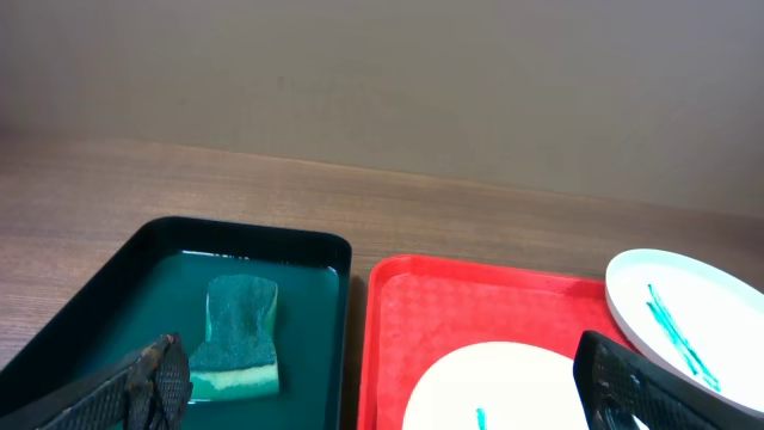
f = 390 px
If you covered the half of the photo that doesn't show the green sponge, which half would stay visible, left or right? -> Left.
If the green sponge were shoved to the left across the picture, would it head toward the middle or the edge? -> The edge.
